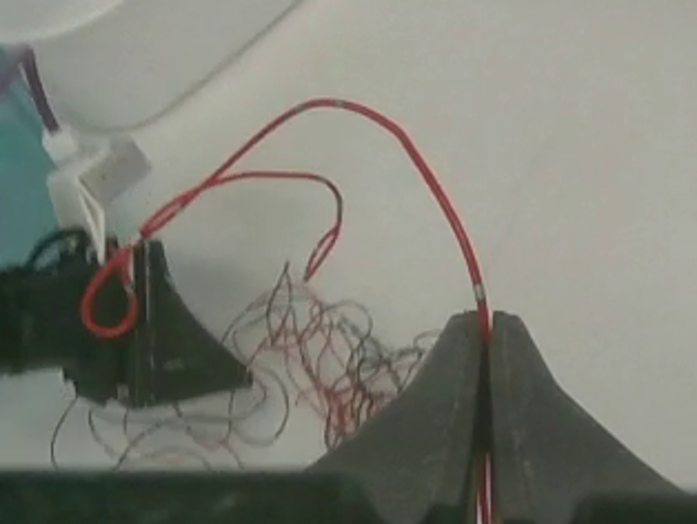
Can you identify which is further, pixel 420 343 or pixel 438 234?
pixel 438 234

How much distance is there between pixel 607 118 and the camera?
693 millimetres

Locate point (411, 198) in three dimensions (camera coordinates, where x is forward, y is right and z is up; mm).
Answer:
(708, 53, 52)

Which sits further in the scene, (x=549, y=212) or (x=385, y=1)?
(x=385, y=1)

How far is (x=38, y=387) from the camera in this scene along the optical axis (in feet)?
2.352

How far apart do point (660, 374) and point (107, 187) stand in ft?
1.215

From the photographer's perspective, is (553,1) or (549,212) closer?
(549,212)

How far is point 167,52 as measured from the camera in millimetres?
791

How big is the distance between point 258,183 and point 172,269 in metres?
0.103

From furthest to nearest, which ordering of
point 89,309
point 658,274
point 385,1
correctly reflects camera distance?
point 385,1 → point 658,274 → point 89,309

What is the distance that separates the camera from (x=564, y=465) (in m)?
0.079

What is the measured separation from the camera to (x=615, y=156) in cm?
67.1

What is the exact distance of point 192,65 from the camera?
0.824 metres

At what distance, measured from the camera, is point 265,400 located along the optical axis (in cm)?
64.7

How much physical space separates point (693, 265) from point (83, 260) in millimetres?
404

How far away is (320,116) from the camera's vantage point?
0.789 m

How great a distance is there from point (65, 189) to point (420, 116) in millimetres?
335

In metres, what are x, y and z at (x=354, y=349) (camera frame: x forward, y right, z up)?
(0.647, 0.006, -0.064)

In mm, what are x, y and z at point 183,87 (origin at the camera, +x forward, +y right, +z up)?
(834, -150, 163)

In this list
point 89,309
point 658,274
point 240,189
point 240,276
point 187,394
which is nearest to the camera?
point 89,309

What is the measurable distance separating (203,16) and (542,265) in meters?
0.384

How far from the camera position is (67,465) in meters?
0.671

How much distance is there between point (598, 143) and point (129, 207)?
41.1 cm
